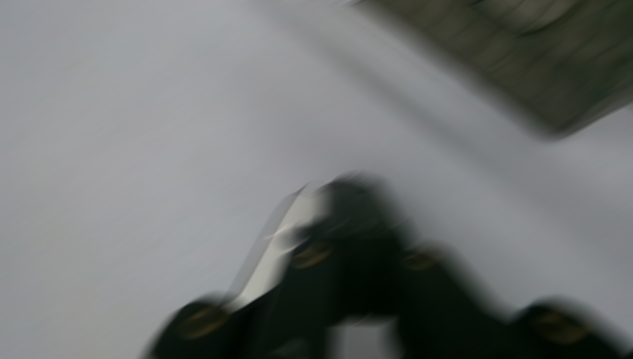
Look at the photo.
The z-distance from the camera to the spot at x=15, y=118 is 13 cm.
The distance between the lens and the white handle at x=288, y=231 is 9 cm.
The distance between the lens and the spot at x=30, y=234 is 12 cm.
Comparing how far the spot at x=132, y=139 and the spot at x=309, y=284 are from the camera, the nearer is the spot at x=309, y=284.
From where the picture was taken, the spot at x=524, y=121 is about 13 cm away.
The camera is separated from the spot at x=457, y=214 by 12 cm.
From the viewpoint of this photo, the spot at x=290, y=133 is 13 cm away.
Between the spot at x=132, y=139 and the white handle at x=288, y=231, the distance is 8 cm.
